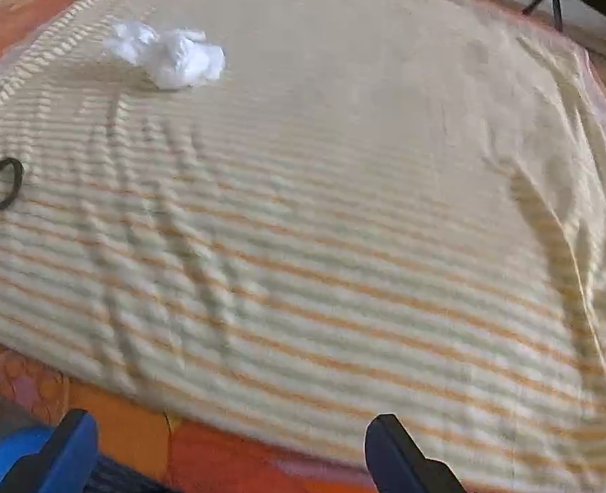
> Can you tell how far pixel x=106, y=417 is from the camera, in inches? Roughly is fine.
Pixel x=106, y=417 sits about 6 in away.
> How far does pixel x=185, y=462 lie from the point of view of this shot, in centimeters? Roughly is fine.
Somewhere near 15 cm.
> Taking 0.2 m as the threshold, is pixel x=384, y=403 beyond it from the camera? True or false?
False
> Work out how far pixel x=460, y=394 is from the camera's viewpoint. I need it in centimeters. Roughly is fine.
Its depth is about 17 cm.
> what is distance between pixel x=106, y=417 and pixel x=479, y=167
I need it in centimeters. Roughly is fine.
The distance is about 25 cm.
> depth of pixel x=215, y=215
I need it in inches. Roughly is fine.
8 in.
